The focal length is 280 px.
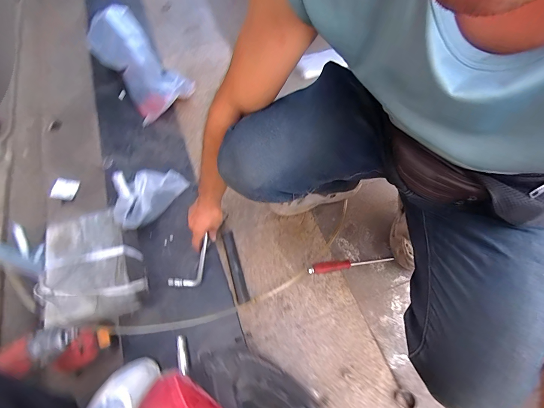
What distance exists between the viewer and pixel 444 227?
1.522 ft

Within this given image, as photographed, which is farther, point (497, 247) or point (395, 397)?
point (395, 397)

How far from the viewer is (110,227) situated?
2.368 ft

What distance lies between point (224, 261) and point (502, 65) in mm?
694

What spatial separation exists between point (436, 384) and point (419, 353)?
0.041 m

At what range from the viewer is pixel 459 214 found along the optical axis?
45.8 centimetres

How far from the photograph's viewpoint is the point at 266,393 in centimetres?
54.1

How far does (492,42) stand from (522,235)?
0.324 metres

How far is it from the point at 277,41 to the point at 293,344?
0.644 m

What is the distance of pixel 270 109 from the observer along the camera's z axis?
0.419 meters

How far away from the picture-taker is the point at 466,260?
42.0 cm

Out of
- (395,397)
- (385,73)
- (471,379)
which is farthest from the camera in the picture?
(395,397)

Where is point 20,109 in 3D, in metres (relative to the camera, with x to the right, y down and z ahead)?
(-0.870, -0.324, 0.931)

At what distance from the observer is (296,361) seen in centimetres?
66.4

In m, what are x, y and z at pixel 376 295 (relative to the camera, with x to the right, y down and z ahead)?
(0.269, 0.237, 0.717)

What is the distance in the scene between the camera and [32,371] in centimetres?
45.0

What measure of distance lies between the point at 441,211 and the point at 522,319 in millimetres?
180

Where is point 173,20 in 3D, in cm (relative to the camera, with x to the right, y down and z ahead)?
(-47.9, -88.5, 132.8)

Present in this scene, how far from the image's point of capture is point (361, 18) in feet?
0.835

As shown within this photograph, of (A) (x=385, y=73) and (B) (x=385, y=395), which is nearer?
(A) (x=385, y=73)

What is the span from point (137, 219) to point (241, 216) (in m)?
0.294

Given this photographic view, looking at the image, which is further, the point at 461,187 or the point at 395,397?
the point at 395,397

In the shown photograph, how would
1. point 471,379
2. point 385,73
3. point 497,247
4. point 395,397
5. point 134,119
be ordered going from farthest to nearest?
1. point 134,119
2. point 395,397
3. point 497,247
4. point 471,379
5. point 385,73
